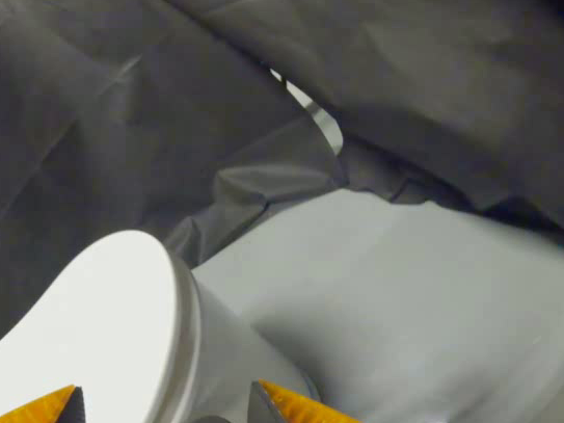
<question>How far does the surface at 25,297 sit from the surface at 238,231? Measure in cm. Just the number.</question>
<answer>75.0</answer>
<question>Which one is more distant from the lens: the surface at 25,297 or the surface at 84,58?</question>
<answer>surface at 25,297</answer>
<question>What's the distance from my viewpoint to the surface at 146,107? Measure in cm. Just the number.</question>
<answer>80.9</answer>
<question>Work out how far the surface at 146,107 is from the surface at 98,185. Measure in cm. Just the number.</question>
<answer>29.2</answer>
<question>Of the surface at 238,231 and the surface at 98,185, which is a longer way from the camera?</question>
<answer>surface at 238,231</answer>
